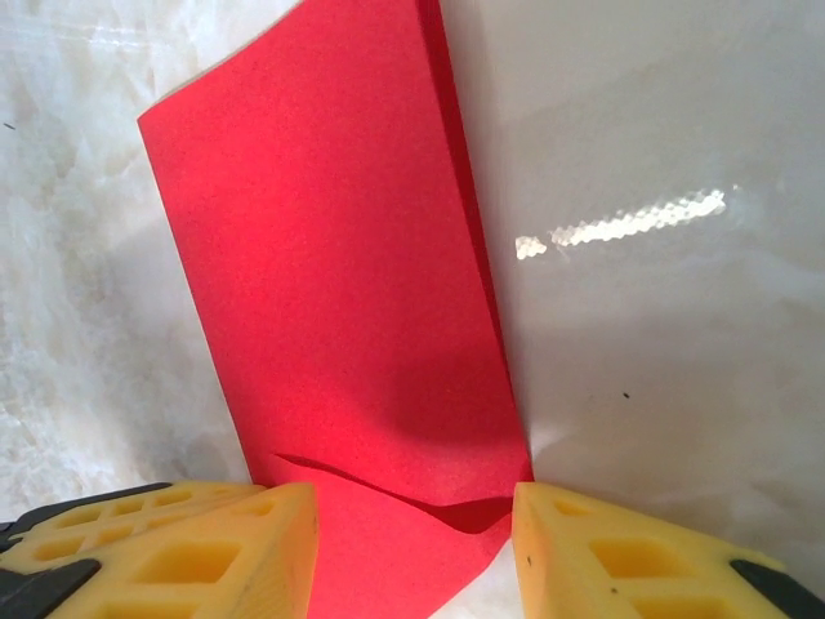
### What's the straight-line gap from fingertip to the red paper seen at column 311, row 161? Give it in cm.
roughly 7.0 cm

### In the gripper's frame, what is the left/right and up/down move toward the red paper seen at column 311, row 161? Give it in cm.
2.1 cm left and 5.6 cm up

